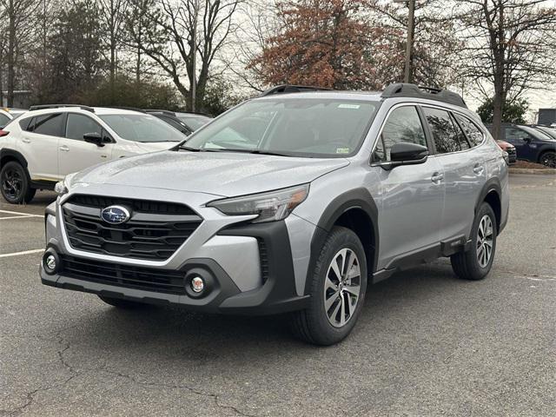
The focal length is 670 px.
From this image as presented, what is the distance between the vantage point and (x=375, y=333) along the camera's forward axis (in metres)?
4.77

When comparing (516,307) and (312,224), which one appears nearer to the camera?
(312,224)

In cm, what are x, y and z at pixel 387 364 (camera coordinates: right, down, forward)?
(67, 96, 412)

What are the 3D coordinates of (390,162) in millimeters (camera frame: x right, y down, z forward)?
(830, -343, 4965)

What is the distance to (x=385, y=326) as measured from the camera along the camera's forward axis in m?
4.95

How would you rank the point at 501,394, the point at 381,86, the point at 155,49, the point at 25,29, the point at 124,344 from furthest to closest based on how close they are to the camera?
the point at 155,49 → the point at 25,29 → the point at 381,86 → the point at 124,344 → the point at 501,394

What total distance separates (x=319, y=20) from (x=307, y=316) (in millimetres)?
22820

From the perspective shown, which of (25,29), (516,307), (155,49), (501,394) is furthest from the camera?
(155,49)

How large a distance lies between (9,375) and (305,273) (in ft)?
5.89

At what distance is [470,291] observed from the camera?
6145mm

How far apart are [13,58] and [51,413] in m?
36.6

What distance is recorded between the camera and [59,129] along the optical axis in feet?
37.2

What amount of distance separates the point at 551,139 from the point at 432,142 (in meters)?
20.8

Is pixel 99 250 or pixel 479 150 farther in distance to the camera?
pixel 479 150

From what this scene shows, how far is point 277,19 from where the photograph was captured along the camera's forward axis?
34875mm

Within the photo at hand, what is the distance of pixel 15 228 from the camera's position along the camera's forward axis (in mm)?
9078

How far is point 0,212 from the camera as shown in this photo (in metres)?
10.7

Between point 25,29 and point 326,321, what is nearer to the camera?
point 326,321

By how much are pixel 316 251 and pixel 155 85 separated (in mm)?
33918

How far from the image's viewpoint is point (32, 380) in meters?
3.75

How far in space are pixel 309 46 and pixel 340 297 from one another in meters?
21.8

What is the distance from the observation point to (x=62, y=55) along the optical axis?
44.6 m

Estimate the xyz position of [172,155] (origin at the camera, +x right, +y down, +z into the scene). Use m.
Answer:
(-0.77, -0.38, 4.91)
